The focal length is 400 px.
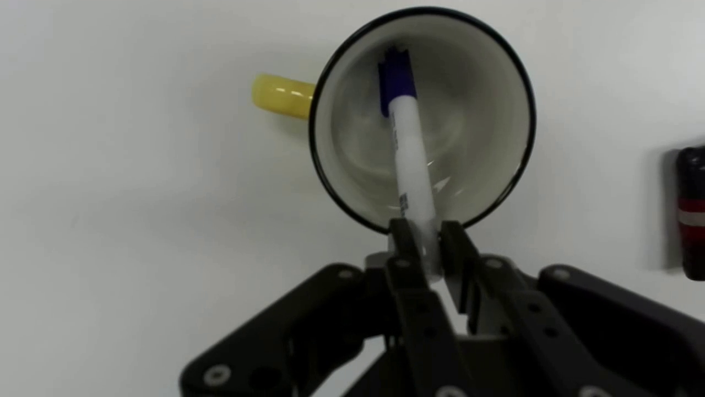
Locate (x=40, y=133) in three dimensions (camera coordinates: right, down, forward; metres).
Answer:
(-0.191, -0.041, 0.247)

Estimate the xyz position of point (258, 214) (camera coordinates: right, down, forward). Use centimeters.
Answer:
(-6.3, 0.9, 26.6)

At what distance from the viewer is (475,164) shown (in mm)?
211

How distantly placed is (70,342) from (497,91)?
1.072 ft

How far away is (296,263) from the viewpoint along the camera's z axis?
27.8 centimetres

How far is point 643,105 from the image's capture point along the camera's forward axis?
9.93 inches

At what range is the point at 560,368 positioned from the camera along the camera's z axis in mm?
76

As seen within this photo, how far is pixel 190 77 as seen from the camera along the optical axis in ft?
0.786

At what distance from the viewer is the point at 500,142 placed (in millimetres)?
190

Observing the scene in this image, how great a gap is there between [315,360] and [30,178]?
25.1 centimetres

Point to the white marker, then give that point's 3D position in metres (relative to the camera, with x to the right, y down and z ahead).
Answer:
[413,154], at (0.028, -0.022, 0.191)

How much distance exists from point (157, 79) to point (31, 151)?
9.3cm

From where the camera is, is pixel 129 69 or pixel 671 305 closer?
pixel 129 69

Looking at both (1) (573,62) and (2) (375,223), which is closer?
(2) (375,223)

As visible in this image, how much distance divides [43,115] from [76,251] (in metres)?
0.089

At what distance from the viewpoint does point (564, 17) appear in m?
0.235

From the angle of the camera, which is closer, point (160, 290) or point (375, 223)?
point (375, 223)

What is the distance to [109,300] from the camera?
281 mm
